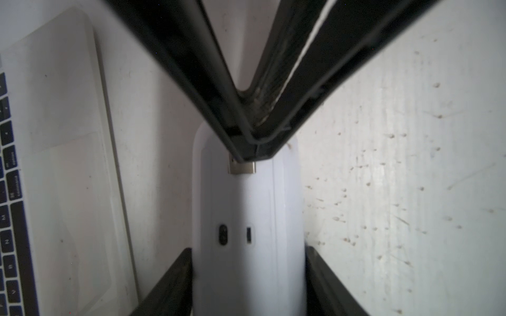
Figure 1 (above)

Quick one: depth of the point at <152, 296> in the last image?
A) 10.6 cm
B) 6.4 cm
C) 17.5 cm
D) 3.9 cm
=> B) 6.4 cm
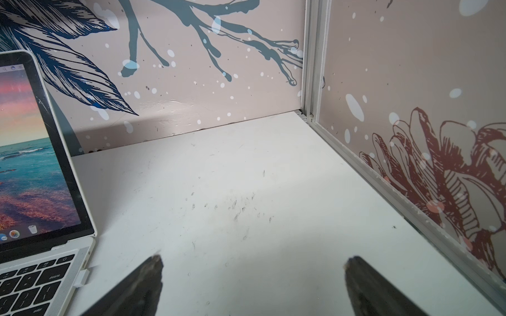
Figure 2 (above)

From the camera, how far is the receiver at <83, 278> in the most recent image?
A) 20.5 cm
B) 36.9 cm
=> A) 20.5 cm
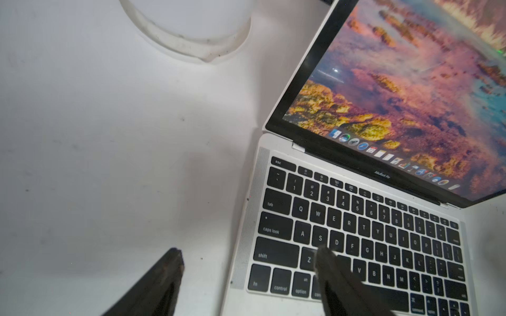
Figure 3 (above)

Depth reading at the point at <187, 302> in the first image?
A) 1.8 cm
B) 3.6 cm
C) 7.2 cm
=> C) 7.2 cm
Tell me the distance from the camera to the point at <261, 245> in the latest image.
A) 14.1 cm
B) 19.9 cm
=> A) 14.1 cm
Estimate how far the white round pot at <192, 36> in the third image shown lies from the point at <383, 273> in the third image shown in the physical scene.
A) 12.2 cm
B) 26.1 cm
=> B) 26.1 cm
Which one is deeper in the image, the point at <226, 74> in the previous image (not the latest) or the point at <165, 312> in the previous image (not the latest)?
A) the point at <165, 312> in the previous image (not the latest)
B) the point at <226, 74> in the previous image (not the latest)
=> B) the point at <226, 74> in the previous image (not the latest)
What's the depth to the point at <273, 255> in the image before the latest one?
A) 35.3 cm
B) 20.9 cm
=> B) 20.9 cm
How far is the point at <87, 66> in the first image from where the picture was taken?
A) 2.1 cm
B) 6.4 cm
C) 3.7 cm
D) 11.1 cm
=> D) 11.1 cm
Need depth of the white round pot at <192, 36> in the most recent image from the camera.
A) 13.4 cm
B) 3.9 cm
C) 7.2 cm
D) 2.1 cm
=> A) 13.4 cm
